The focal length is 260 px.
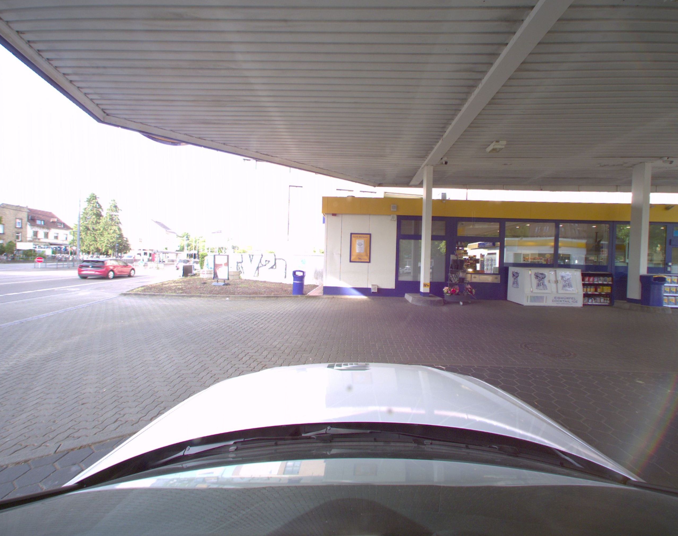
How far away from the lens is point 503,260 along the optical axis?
9.07 metres

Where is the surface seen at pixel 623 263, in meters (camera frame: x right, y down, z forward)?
(10.18, -0.16, 9.00)

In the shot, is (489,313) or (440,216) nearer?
(489,313)

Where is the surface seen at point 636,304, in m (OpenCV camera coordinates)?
(9.12, 1.11, 7.70)

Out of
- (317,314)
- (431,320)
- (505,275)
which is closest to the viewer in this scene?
(431,320)

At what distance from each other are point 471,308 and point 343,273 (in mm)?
4293

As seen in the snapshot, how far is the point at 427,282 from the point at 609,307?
5733 mm

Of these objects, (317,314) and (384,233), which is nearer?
(317,314)

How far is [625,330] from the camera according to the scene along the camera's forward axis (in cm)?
568

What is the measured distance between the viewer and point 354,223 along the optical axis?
9.32 meters

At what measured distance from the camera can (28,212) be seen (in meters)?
66.9

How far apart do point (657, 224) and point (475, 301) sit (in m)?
7.08

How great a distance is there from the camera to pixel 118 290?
13.5 m

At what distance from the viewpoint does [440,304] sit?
7818 millimetres

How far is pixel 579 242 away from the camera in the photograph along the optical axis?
1369 centimetres

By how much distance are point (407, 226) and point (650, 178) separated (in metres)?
9.23

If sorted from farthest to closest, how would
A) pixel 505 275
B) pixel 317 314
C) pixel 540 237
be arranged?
pixel 540 237
pixel 505 275
pixel 317 314

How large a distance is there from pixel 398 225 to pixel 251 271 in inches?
483

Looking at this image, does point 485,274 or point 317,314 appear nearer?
point 317,314

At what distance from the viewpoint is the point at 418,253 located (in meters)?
9.32

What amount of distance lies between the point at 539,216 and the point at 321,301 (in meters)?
8.15

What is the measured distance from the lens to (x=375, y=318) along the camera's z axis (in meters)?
6.39

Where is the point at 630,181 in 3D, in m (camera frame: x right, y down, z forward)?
(9.53, -2.78, 8.17)
